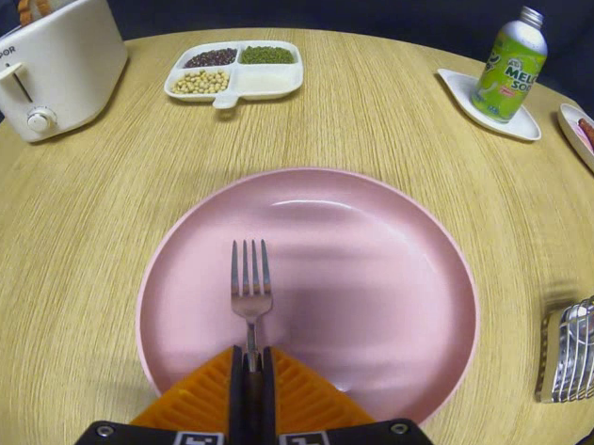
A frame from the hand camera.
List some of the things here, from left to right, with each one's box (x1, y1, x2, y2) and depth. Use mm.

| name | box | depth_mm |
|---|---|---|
| pink round plate | [136, 168, 479, 422] | 177 |
| white divided tray | [164, 40, 304, 109] | 288 |

